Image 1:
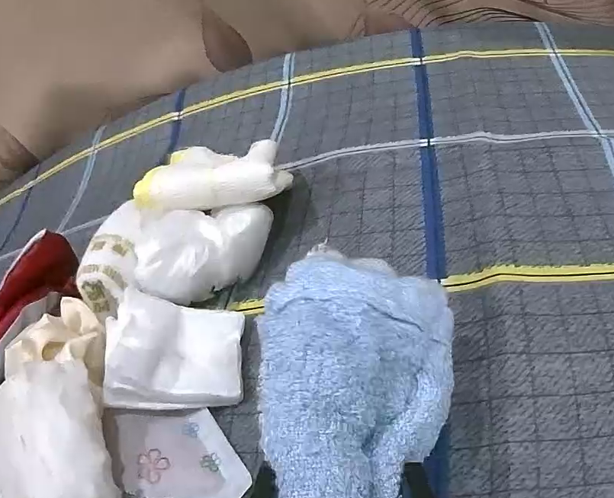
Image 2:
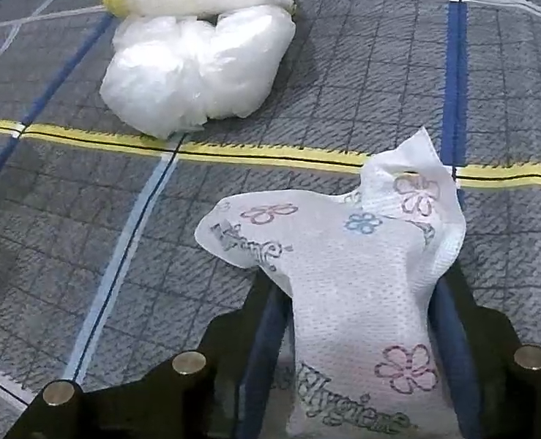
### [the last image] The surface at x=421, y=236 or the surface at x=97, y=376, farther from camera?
The surface at x=97, y=376.

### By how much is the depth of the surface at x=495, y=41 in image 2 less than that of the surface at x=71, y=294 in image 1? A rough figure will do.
64 millimeters.

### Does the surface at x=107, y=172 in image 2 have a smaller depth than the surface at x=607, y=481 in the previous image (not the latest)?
No.

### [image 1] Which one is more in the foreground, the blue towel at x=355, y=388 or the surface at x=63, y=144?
The blue towel at x=355, y=388.

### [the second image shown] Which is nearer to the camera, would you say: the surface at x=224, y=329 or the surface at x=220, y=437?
The surface at x=220, y=437.

